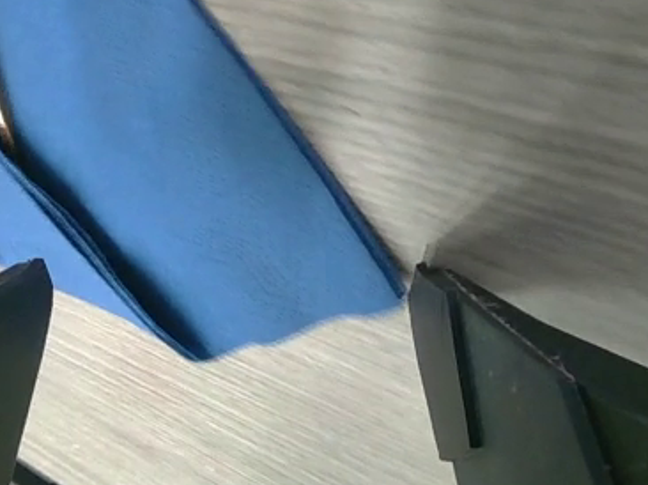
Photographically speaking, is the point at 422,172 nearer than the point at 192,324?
Yes

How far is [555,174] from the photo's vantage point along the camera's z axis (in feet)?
0.418

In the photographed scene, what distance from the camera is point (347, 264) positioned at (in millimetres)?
164

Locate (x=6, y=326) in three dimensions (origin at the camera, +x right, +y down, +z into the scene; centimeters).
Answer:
(-5.7, 1.5, 12.0)

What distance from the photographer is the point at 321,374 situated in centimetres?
19.5

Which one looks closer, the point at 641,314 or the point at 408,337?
the point at 641,314

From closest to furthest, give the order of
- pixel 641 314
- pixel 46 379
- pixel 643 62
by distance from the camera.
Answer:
pixel 643 62, pixel 641 314, pixel 46 379

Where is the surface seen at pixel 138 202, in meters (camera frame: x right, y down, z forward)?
(-0.051, -0.011, 0.187)

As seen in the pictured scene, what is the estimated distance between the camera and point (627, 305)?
13.7 cm

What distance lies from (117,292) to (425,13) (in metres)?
0.135

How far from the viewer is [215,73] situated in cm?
14.8

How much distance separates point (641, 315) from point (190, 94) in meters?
0.103

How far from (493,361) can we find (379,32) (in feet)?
0.197

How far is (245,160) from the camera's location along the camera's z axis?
0.159 meters

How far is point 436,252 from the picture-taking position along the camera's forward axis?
0.493ft

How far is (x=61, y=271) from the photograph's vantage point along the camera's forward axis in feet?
0.721

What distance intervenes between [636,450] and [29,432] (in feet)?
1.083

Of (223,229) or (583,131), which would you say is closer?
(583,131)

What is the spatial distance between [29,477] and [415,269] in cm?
32.3

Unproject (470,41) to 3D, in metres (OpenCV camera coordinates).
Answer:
(0.025, -0.034, 0.119)

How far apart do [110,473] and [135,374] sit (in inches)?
3.73

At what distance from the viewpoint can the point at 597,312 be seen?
141mm

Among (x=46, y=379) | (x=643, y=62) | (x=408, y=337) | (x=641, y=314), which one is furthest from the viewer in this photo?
(x=46, y=379)
